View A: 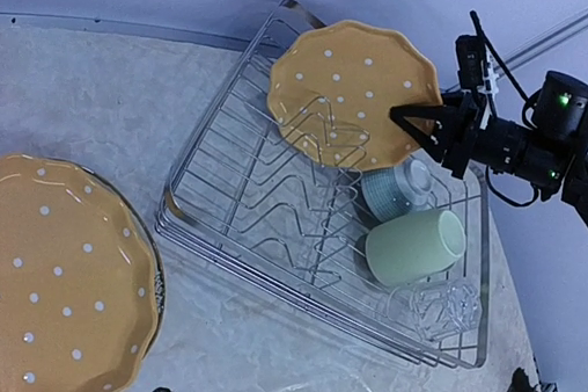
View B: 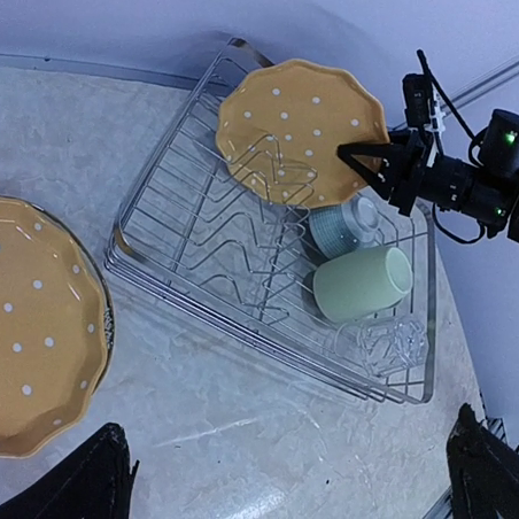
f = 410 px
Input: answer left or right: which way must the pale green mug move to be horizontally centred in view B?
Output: left
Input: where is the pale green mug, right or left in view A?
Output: right
